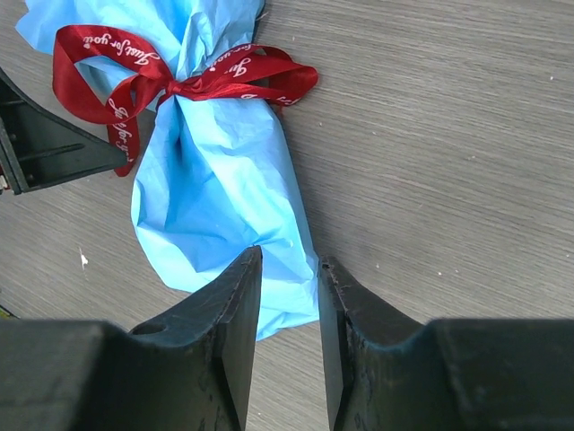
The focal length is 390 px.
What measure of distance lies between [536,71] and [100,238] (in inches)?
16.00

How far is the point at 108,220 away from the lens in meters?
0.40

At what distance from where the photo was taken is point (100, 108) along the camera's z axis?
0.31 m

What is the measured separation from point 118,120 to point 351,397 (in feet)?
1.00

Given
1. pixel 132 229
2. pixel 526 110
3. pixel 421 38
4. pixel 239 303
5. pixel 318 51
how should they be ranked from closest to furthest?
1. pixel 239 303
2. pixel 526 110
3. pixel 421 38
4. pixel 318 51
5. pixel 132 229

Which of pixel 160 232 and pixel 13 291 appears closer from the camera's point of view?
pixel 160 232

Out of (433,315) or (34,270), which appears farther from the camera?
(34,270)

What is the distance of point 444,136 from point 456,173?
0.03m

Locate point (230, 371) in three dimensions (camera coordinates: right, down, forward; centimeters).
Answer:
(-1.2, 3.3, 8.3)

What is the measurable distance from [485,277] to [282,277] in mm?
143

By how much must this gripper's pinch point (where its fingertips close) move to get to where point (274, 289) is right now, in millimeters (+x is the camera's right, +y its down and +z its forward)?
(-8, 31, 104)

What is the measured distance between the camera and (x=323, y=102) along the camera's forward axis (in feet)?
1.03

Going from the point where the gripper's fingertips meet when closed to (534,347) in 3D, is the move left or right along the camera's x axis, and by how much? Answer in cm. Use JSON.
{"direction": "right", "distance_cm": 2.1}

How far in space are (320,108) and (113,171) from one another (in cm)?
22.2

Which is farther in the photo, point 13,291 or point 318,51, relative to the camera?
point 13,291

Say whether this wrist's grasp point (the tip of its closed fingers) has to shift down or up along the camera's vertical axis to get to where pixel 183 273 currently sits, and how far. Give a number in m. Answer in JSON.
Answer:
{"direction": "down", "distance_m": 0.022}

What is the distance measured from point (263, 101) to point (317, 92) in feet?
0.15

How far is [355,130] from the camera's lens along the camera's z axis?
0.30 metres

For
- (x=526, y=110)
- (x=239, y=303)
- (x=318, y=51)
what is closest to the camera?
(x=239, y=303)

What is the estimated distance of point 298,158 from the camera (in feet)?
1.06

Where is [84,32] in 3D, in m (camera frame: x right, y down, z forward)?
(-0.153, -0.138, 0.294)

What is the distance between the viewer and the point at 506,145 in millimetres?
265

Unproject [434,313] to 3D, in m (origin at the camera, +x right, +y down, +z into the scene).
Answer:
(0.108, 0.072, 0.279)

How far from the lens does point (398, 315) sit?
3.34 inches

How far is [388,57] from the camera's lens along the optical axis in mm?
297

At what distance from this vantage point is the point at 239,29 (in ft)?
1.02

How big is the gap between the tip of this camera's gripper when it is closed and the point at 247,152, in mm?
142
